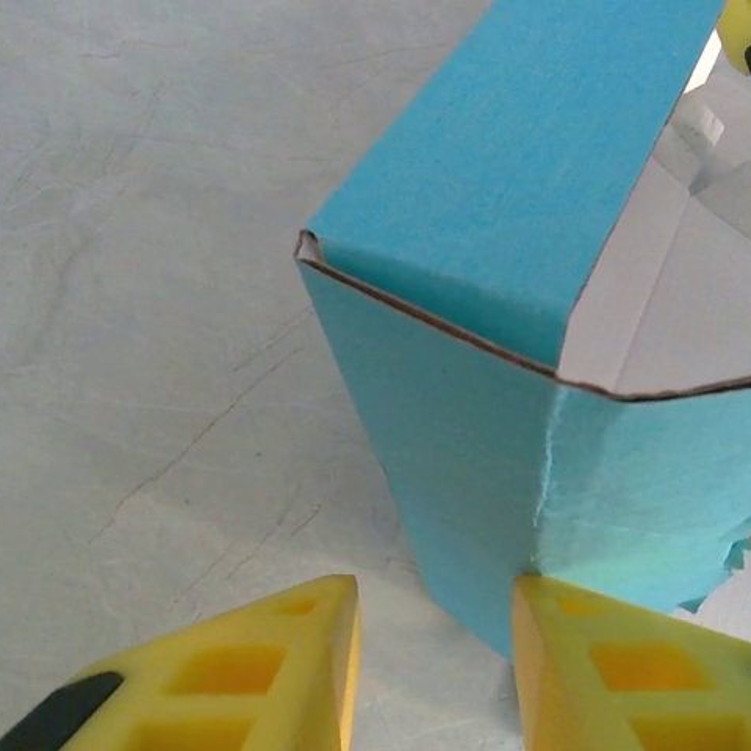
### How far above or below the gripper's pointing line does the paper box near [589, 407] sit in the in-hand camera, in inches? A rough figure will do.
up by 2 inches

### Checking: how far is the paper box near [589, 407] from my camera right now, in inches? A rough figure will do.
2 inches

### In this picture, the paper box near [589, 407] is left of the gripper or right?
right

